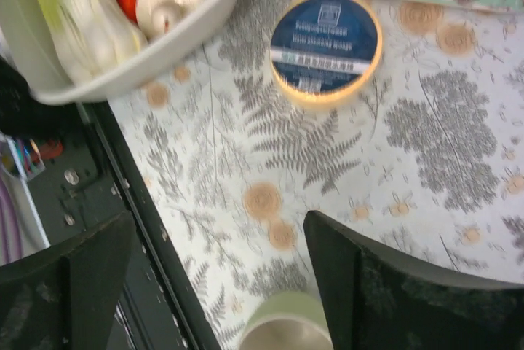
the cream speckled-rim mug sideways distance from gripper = Right: 5.3 cm.
